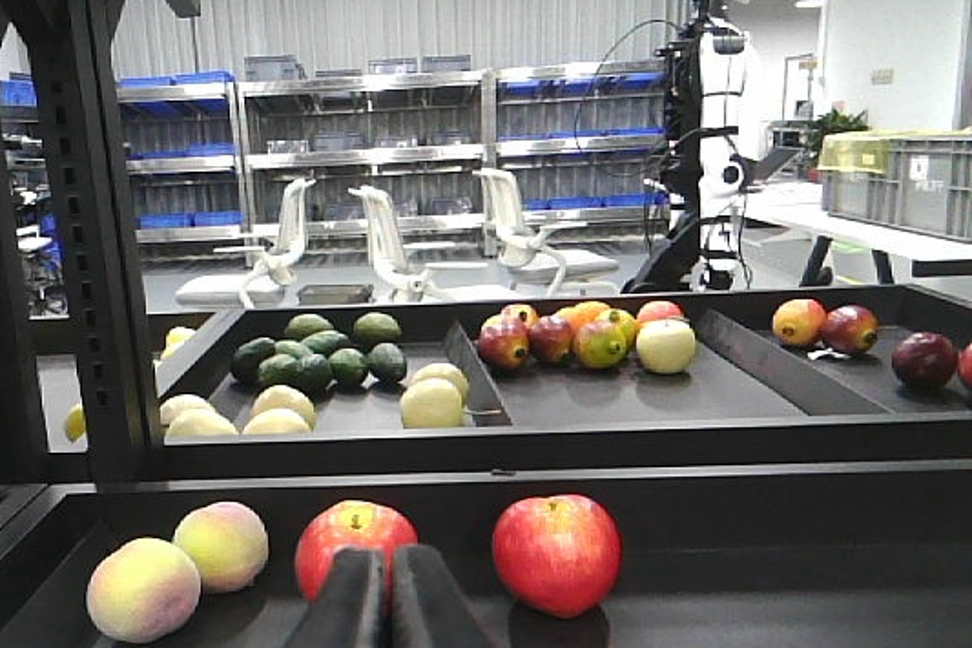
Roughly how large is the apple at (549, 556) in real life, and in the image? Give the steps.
Physical size ≈ 9.7 cm
Opposite edges: (493, 556), (620, 556)
Size in the image = 620 - 493 = 127 px
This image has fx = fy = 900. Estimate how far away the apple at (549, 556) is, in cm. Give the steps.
Distance = focal length * physical size / size in the image = 900 * 9.7 / 127 = 68.7 cm
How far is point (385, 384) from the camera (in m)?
1.351
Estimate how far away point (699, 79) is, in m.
2.235
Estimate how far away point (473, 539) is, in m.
0.810
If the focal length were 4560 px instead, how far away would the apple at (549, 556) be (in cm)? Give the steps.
Distance = focal length * physical size / size in the image = 4560 * 9.7 / 127 = 348.3 cm
